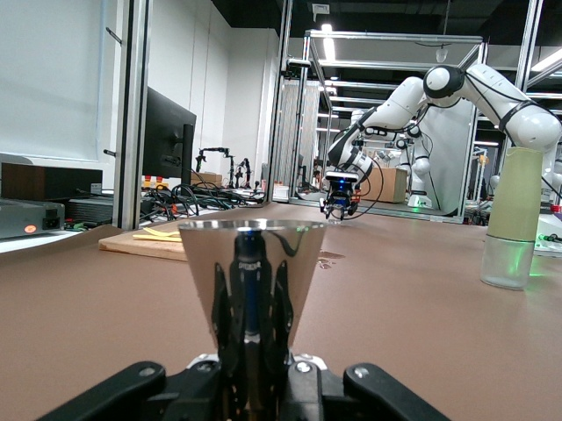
Where in the image can you see the jigger?
Answer:
column 251, row 263
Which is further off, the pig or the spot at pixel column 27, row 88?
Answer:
I'd need a view that shows the pig, and this one doesn't.
what depth is the spot at pixel column 141, row 17 at
Answer:
65.5 centimeters
